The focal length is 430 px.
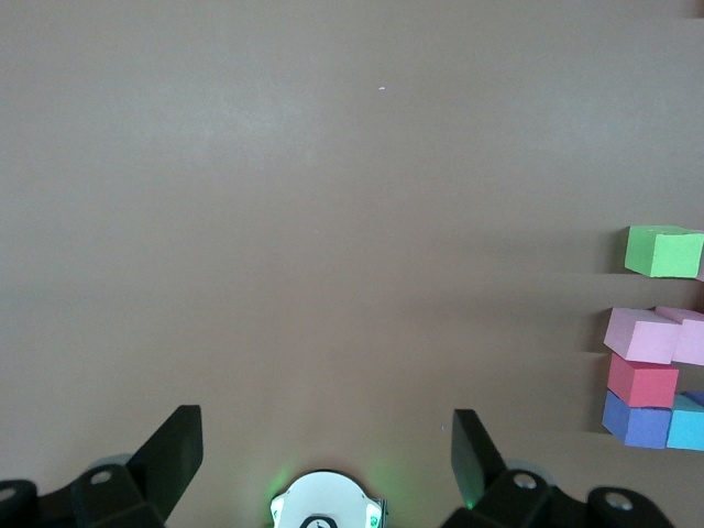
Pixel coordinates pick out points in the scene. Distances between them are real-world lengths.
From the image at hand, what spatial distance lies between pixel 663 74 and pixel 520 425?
54.2 cm

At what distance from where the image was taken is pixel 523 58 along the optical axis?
560 millimetres

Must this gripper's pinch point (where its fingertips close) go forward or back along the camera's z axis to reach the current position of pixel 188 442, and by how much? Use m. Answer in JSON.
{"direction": "back", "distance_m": 0.026}

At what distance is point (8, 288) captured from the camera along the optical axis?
66.6 centimetres

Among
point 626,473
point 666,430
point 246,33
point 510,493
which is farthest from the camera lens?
point 626,473

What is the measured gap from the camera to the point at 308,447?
709 mm

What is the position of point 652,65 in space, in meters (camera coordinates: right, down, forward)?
(0.391, -0.267, 0.556)

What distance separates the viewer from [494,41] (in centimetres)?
55.7

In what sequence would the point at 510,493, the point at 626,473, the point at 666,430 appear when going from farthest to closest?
the point at 626,473
the point at 666,430
the point at 510,493

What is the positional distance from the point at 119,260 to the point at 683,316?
827 mm

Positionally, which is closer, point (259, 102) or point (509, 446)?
point (259, 102)

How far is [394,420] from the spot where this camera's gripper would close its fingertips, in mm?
563

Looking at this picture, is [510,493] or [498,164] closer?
[510,493]

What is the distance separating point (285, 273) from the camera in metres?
0.642

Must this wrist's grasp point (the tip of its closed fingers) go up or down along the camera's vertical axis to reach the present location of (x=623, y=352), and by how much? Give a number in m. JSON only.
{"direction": "down", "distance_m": 0.056}

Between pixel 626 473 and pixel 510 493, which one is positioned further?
pixel 626 473

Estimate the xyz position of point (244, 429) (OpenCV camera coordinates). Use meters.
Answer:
(-0.184, 0.268, 0.707)

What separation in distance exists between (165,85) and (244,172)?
15.8cm

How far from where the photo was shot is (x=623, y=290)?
627 mm

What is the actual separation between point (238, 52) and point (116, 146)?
22.3cm

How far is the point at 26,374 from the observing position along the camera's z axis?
700mm

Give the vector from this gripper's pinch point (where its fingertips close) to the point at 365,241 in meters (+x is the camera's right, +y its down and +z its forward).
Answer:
(0.025, -0.102, 0.461)

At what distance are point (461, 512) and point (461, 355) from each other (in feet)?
1.958

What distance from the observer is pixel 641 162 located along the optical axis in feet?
1.917

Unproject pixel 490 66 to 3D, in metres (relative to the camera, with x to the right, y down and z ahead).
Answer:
(0.179, -0.269, 0.564)

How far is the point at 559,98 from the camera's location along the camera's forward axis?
57.0 centimetres

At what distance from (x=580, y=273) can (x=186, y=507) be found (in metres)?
0.764
